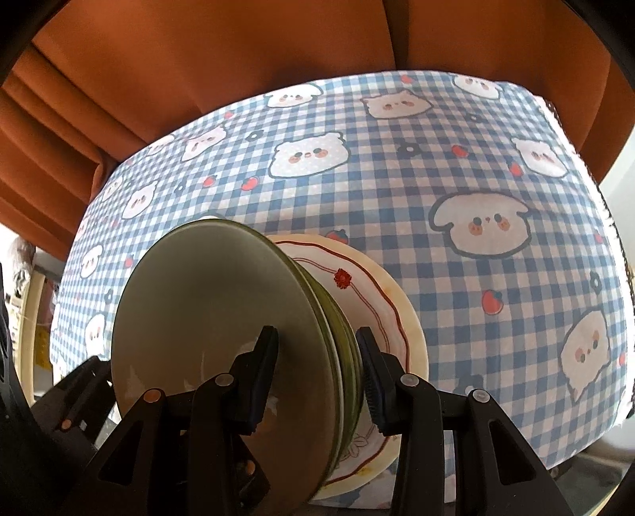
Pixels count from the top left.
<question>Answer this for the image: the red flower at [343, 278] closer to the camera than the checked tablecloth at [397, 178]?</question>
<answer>yes</answer>
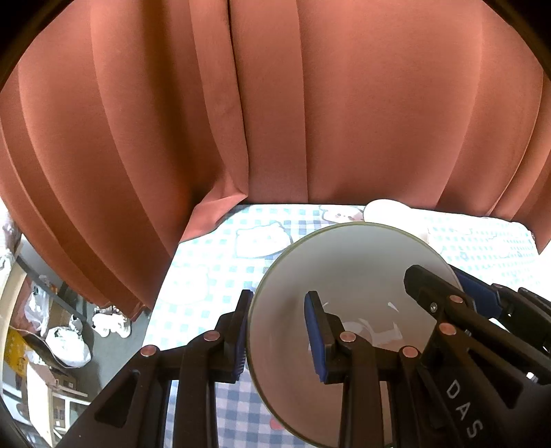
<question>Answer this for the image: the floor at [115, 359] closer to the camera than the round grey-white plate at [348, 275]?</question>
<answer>no</answer>
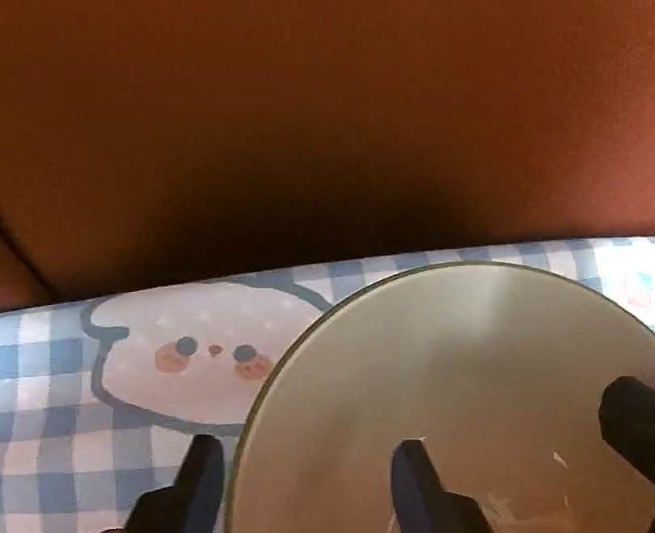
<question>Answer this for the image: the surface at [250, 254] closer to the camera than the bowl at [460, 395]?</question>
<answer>no</answer>
